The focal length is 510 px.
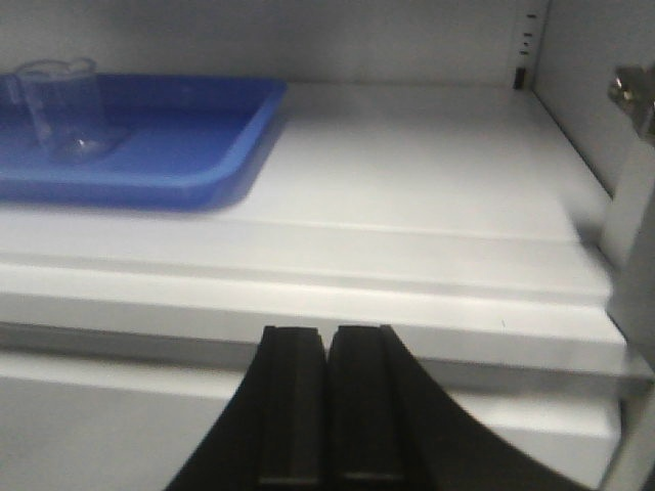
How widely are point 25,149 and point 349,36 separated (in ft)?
1.208

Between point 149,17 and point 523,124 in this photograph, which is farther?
point 149,17

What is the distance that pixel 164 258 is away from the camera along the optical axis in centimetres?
28.5

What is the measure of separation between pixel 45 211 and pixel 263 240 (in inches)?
5.99

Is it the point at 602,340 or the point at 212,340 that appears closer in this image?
the point at 602,340

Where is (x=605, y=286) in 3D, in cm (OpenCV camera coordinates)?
(14.2, 3.0, 26.0)

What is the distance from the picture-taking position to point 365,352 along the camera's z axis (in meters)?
0.100

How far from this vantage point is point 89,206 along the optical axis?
345 millimetres

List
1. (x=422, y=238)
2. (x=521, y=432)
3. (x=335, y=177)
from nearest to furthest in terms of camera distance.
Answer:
(x=521, y=432) < (x=422, y=238) < (x=335, y=177)

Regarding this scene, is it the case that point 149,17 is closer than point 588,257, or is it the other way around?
point 588,257

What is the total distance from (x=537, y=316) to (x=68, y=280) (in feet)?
0.793

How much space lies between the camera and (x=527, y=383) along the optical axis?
0.838 ft

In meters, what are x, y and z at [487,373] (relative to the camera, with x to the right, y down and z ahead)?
(0.080, 0.073, 0.252)

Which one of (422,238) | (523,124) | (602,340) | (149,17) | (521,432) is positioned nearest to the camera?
(602,340)

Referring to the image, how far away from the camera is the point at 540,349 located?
0.238 metres

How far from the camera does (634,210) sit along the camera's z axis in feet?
0.824

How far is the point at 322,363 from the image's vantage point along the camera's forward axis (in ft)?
0.321

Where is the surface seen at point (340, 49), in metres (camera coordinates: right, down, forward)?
(0.017, -0.216, 0.614)

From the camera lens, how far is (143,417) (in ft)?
0.940

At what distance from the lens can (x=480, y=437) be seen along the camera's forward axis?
0.075 metres

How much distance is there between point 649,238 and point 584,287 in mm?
45

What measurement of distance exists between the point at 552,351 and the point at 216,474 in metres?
0.209

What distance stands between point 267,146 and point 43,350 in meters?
0.236
